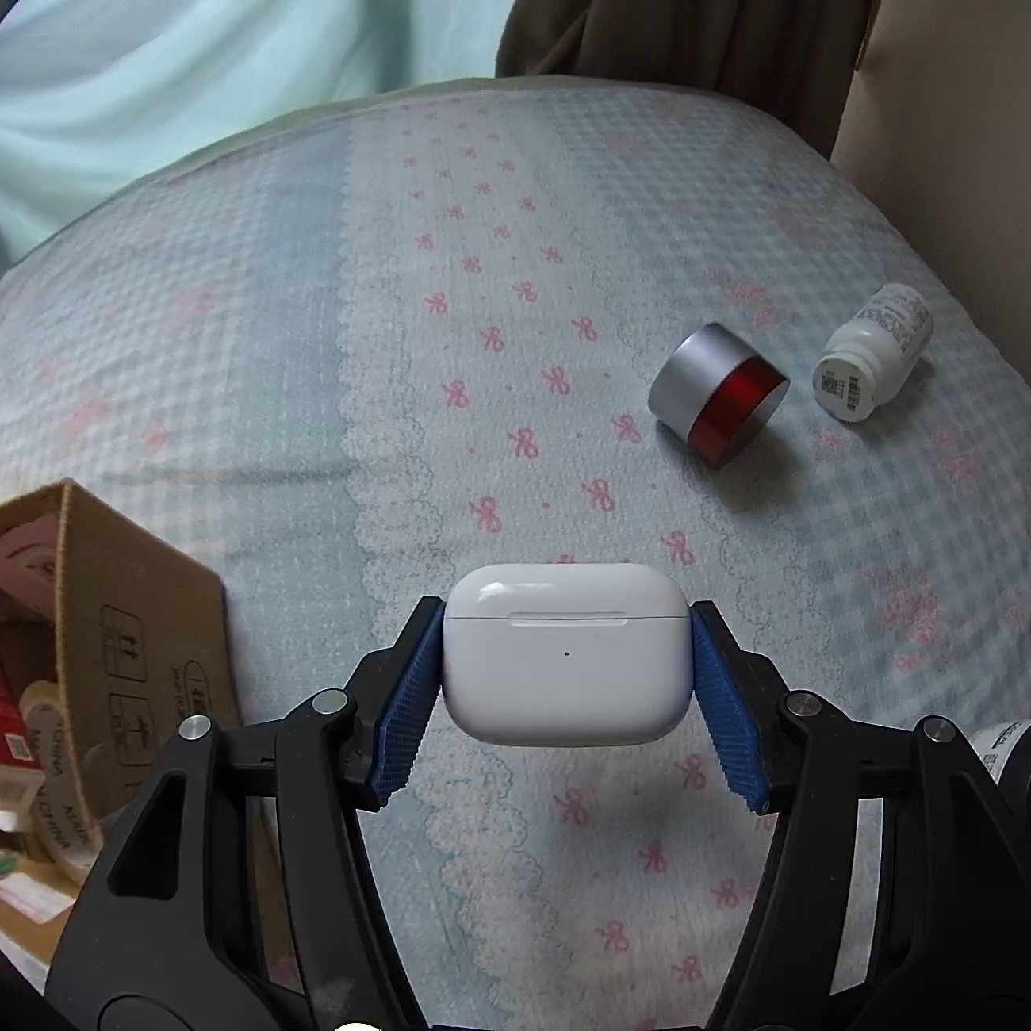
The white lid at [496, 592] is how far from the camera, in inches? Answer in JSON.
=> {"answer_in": 4.3}
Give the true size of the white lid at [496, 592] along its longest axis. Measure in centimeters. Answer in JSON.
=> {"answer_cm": 5.4}
